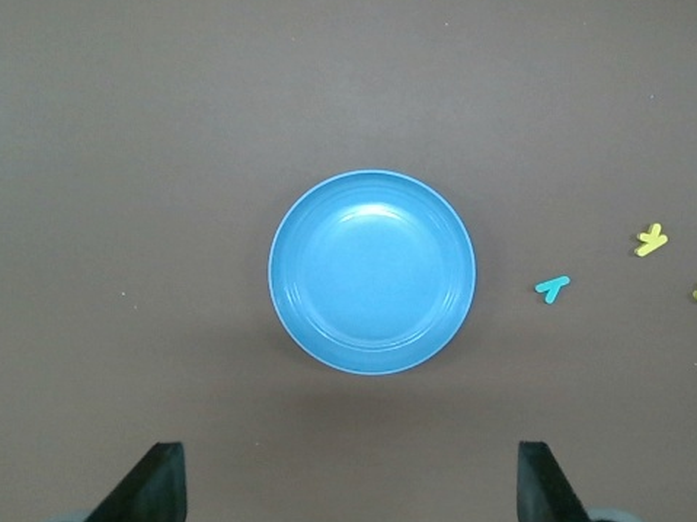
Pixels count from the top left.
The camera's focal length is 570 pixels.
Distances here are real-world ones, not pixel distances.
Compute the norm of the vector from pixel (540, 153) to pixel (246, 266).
313 mm
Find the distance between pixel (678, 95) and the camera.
530 mm
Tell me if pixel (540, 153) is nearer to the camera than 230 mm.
No
